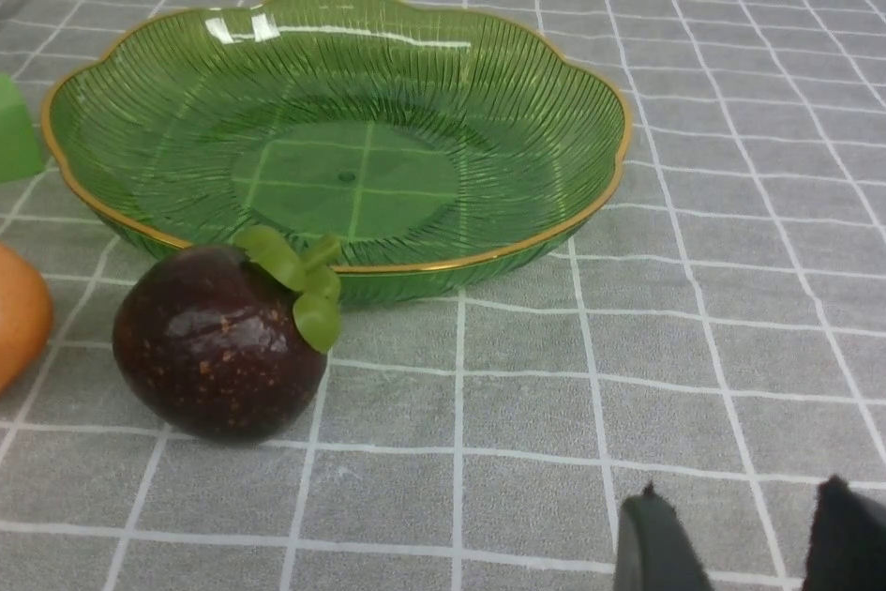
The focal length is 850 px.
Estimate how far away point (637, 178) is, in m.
0.416
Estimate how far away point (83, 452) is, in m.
0.278
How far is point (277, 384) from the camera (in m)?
0.253
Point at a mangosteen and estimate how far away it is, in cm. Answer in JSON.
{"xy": [225, 336], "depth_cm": 24.4}
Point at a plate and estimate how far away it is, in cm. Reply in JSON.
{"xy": [387, 123], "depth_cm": 44.4}
